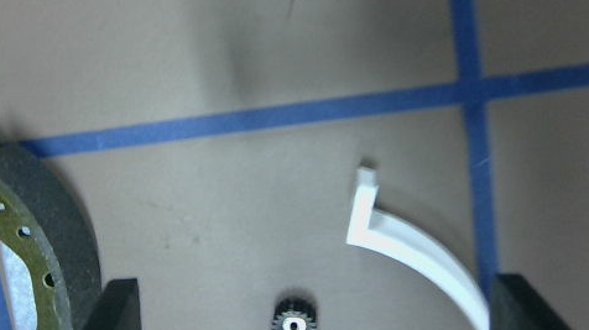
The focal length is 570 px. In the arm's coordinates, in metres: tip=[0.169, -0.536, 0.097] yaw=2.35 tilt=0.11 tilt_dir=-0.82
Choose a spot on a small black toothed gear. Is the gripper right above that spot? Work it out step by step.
Small black toothed gear: pixel (295, 326)
Spot straight below the gripper: (320, 183)
Gap right in the image ≈ -0.013 m
Gap up in the image ≈ -0.071 m
Image right, in the arm's axes = (cos(yaw), sin(yaw)) = (cos(2.35), sin(2.35)) = (-0.703, 0.711)
Image up, in the arm's axes = (-sin(yaw), cos(yaw)) = (-0.711, -0.703)
Move = gap right × image right + gap up × image up = -0.013 × (-0.703, 0.711) + (-0.071) × (-0.711, -0.703) = (0.060, 0.041) m
Target = tip + move = (0.169, -0.536) + (0.060, 0.041) = (0.229, -0.495) m
Length of the move = √(0.060² + 0.041²) = 0.073 m
Lined up (within 0.02 m)? 0.073 ≥ 0.02, so no
